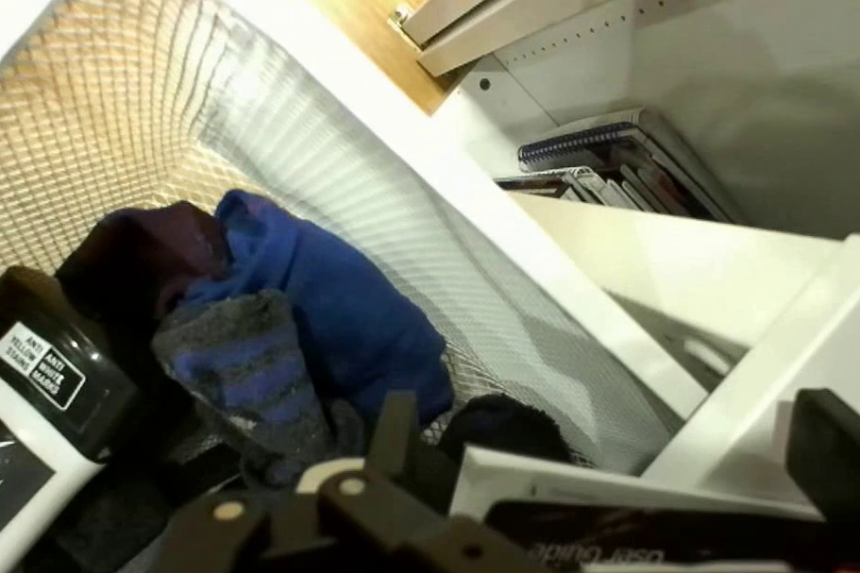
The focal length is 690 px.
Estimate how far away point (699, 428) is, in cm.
17.9
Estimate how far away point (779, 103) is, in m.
0.560
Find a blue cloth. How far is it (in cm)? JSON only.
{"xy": [370, 339], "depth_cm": 27.3}
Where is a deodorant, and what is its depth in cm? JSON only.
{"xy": [26, 407], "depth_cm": 22.8}
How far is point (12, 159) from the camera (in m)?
0.208
